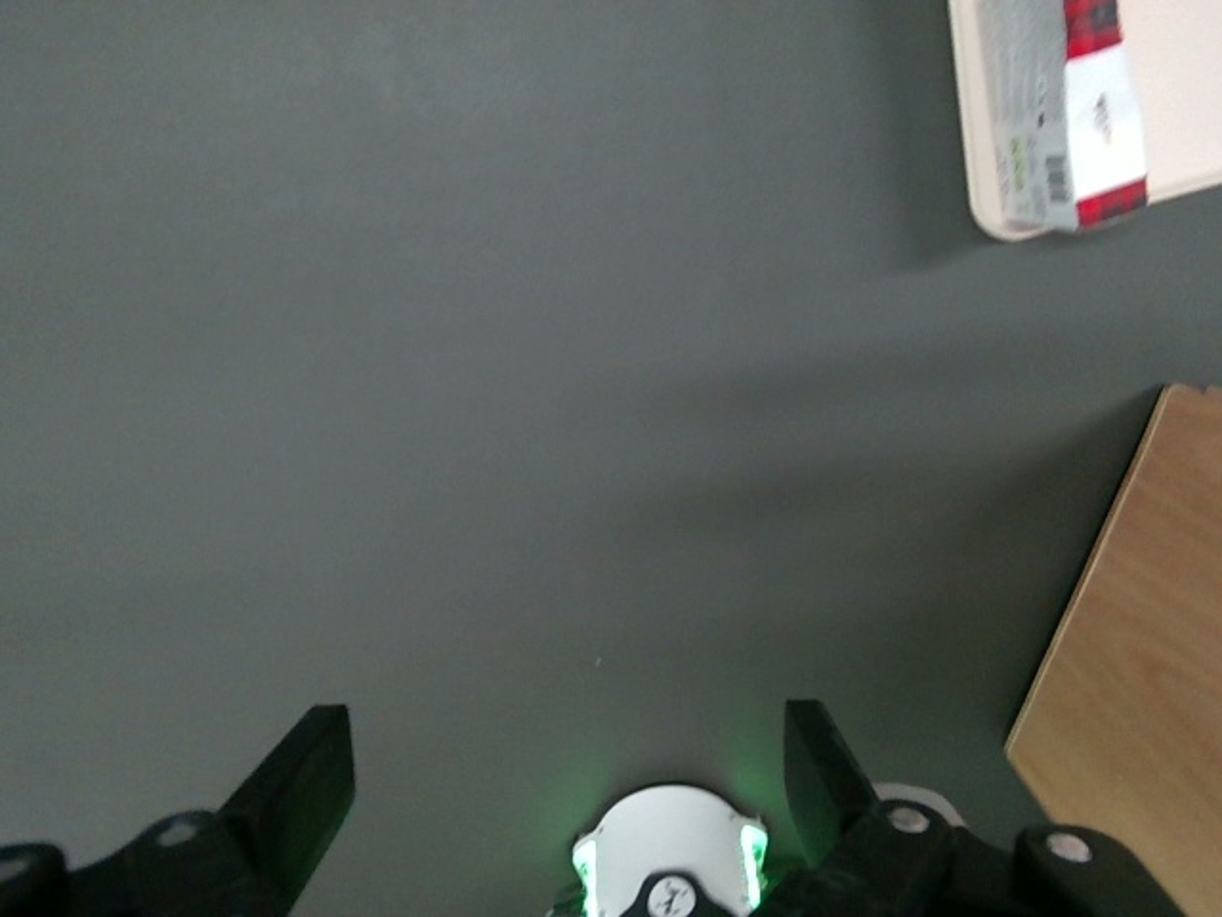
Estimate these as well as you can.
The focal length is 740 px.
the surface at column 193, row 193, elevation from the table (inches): 0.0
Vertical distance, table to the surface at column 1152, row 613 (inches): 3.6
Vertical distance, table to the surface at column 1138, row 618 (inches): 3.2
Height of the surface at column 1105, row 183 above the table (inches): 3.9
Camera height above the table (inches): 21.7
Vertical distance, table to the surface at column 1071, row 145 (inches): 3.9
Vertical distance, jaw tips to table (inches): 16.5
